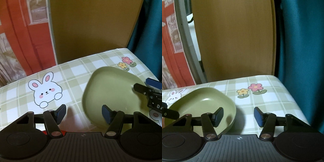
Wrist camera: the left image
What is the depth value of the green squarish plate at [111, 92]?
Roughly 193mm.
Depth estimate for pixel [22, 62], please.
The depth is 229mm.
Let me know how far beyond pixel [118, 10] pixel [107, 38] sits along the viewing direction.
Just about 98mm.
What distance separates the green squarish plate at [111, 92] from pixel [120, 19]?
Approximately 267mm.
